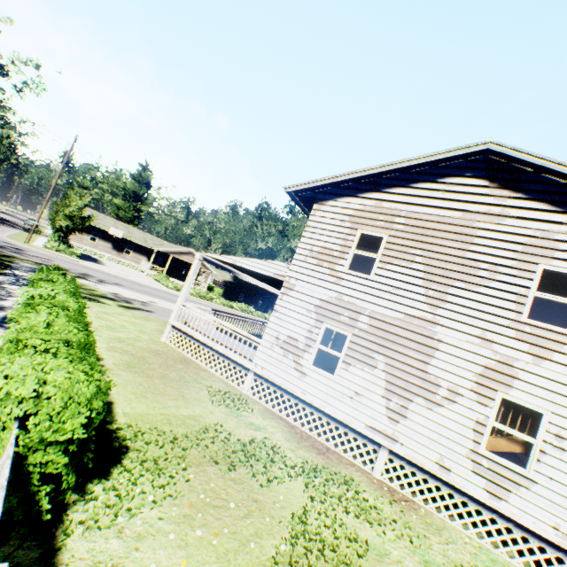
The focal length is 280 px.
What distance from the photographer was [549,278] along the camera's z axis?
10258 millimetres

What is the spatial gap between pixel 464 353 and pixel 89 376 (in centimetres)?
856

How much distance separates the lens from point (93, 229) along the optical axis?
42656 millimetres

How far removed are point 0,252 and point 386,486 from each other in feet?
83.9

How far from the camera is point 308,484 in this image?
6383mm

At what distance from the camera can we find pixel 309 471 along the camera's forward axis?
22.6ft

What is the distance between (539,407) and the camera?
6801 millimetres

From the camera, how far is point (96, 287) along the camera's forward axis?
19.3 metres

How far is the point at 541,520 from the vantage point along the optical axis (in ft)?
20.8

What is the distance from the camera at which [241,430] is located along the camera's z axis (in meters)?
7.67

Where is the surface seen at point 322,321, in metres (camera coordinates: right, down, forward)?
(1.34, 1.31, 9.83)

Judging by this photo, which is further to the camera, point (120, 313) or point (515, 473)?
point (120, 313)

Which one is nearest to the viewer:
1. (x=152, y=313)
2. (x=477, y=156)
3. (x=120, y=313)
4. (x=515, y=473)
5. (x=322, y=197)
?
(x=515, y=473)

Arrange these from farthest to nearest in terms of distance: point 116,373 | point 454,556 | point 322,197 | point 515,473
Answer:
1. point 322,197
2. point 116,373
3. point 515,473
4. point 454,556

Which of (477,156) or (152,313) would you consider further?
(152,313)

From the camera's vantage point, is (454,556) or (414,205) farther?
(414,205)

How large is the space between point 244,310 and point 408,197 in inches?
1508

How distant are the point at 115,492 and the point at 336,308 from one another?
7.32m

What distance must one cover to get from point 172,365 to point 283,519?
22.6ft

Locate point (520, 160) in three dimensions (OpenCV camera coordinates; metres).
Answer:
(6.59, -3.41, 7.88)

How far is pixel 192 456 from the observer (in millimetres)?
5801

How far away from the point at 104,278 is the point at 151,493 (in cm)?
2517

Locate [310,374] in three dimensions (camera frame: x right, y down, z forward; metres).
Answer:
(0.91, 3.06, 9.56)
